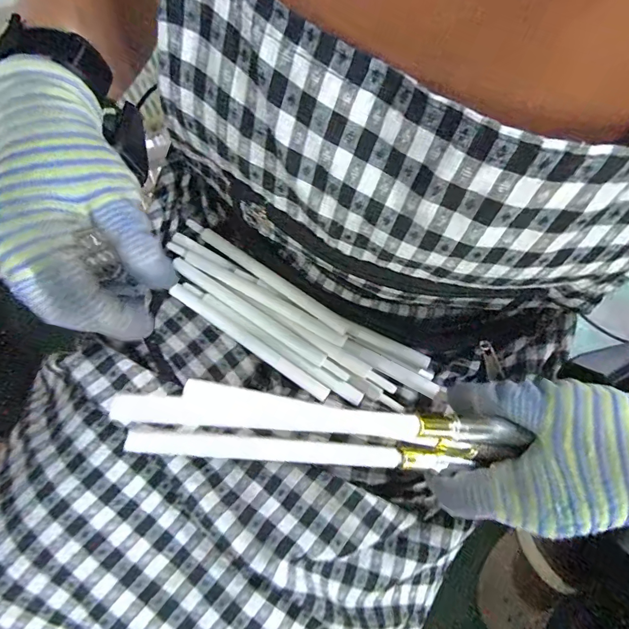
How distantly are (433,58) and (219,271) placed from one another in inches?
7.86

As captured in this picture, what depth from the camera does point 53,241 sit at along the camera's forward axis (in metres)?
0.189

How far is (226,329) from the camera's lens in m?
0.280

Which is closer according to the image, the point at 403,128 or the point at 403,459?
the point at 403,128

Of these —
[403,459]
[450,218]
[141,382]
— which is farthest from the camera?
[141,382]

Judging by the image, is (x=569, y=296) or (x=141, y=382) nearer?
(x=569, y=296)

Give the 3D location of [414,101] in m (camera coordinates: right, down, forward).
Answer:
(0.037, -0.079, 0.143)

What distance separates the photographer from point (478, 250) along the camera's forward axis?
168 mm

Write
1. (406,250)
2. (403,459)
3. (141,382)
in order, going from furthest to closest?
(141,382)
(403,459)
(406,250)

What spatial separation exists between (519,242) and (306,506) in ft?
0.613

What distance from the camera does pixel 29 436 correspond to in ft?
0.840

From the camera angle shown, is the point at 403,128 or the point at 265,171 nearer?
the point at 403,128

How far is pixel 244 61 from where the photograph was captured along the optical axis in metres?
0.164

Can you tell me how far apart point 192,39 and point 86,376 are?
0.647ft

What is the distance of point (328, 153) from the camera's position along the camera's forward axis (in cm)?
16.7

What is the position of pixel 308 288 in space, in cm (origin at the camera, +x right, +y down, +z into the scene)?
(-0.4, -1.9, 27.8)

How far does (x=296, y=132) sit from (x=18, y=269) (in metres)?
0.156

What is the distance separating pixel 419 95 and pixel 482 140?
0.094 feet

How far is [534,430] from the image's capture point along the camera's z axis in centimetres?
19.8

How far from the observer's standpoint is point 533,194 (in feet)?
0.461

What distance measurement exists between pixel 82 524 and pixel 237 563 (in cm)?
9.4

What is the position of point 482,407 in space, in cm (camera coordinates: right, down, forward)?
(9.6, 5.3, 22.0)

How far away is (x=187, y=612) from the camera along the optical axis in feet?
0.735
